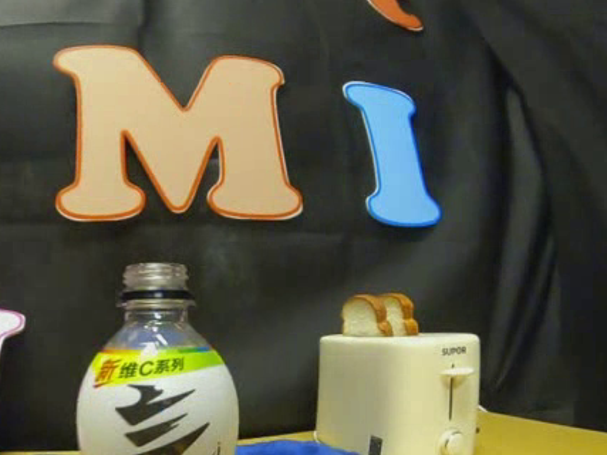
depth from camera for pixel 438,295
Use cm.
95.4 cm

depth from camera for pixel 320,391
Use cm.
67.5 cm

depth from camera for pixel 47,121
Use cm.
67.9 cm

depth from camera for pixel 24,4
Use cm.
70.7 cm

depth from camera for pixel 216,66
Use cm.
82.8 cm

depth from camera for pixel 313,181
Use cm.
87.8 cm

